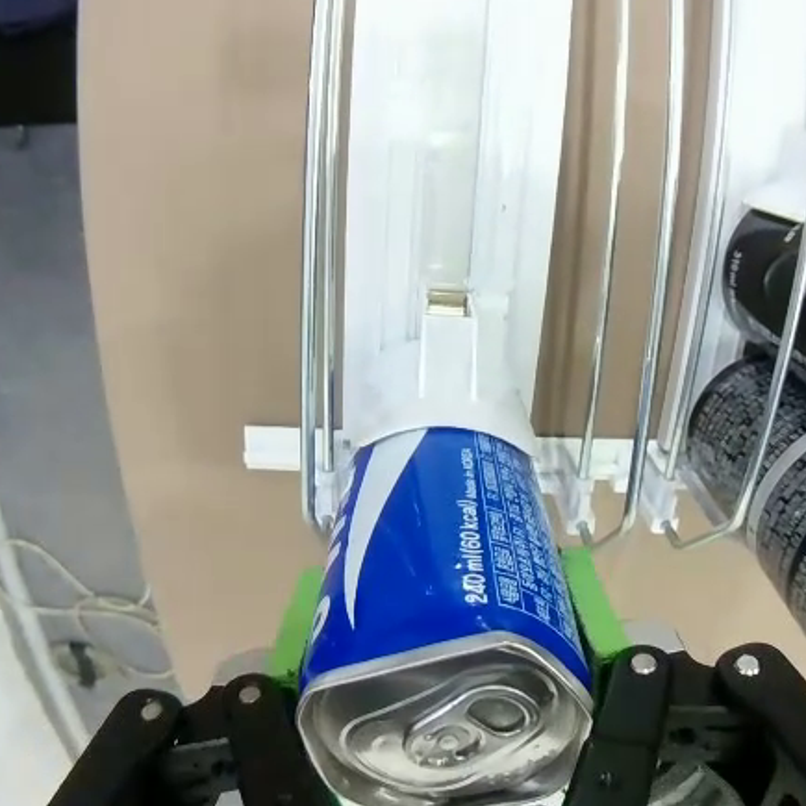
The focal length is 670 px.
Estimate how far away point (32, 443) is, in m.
1.24
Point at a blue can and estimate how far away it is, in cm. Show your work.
Pixel: (436, 540)
Edges: (314, 619), (575, 619)
Size in the image = 575 - 314 = 261 px
True size ≈ 4.5 cm
Distance from the camera = focal length * true size / size in the image = 670 * 4.5 / 261 = 11.6 cm
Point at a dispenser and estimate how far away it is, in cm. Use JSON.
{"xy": [477, 188], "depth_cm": 20.0}
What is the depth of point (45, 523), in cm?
131.6
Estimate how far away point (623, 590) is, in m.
0.27
